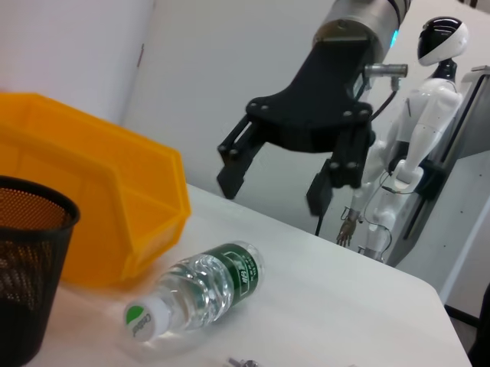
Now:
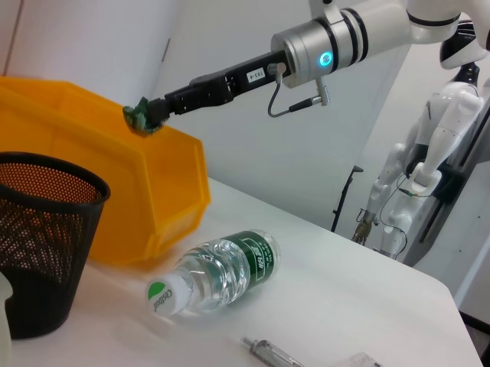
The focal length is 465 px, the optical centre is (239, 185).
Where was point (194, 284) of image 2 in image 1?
[175, 304]
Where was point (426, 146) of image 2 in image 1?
[406, 143]
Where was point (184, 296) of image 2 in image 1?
[163, 319]
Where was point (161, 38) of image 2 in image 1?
[136, 44]
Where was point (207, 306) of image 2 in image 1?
[191, 326]
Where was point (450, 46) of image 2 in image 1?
[427, 43]
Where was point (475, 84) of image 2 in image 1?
[453, 80]
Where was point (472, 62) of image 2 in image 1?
[450, 58]
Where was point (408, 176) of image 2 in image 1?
[390, 173]
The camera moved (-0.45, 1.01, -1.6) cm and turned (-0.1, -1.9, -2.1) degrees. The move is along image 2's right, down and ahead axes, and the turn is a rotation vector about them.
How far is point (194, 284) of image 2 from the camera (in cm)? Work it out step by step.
In image 1: (175, 304)
Lens distortion: small
Without the rotation = (175, 304) rotated by (0.1, 1.9, 2.1) degrees = (186, 301)
Shift in y = 301 - 284 = 17 px
Pixels from centre = 301 - 185 = 116 px
Depth = (focal length * move down - pixels from centre * move ahead) / shift = (465 * 1.01 - 116 * (-1.6)) / 17 = (469.65 - (-185.6)) / 17 = 655.25 / 17 = 38.5 cm
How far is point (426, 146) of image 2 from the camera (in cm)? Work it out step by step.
In image 1: (406, 143)
Lens distortion: small
Without the rotation = (406, 143) rotated by (0.1, 1.9, 2.1) degrees = (425, 148)
Shift in y = 148 - 146 = 2 px, too small to triangulate
Depth by eye ~ 190.4 cm
